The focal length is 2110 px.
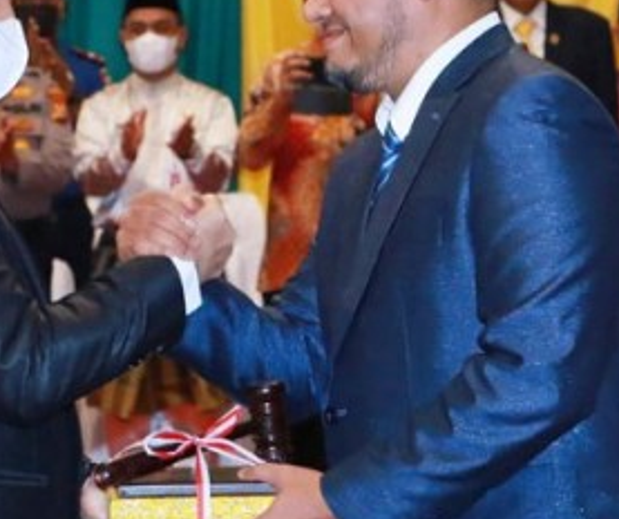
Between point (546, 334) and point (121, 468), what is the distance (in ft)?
1.62

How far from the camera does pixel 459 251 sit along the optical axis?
2.09 metres

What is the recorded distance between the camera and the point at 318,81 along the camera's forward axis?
228 inches

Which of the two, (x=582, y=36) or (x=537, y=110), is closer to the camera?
(x=537, y=110)

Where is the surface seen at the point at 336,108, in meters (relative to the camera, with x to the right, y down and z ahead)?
(0.07, -0.41, 5.77)

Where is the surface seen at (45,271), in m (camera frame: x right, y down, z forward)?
(-0.73, 0.03, 5.78)

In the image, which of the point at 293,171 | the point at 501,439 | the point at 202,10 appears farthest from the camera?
the point at 202,10

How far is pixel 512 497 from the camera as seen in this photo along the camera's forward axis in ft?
6.84

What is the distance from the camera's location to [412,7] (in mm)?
2205

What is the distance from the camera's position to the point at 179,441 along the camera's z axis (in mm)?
2243

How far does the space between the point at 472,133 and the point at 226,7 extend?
19.1ft

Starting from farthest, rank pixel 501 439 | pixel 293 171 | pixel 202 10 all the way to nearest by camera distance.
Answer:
pixel 202 10 → pixel 293 171 → pixel 501 439

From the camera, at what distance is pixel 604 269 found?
6.73 feet

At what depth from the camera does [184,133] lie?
588cm

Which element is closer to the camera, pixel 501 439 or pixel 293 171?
pixel 501 439

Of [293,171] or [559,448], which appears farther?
[293,171]

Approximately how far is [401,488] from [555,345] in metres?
0.20

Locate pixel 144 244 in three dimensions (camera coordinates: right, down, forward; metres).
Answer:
(-0.19, -0.02, 2.40)

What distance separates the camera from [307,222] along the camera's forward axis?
5.66m

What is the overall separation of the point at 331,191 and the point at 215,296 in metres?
0.22

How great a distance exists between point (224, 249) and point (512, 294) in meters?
0.55

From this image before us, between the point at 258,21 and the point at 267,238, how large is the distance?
2150 millimetres

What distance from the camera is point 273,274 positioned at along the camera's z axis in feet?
18.7
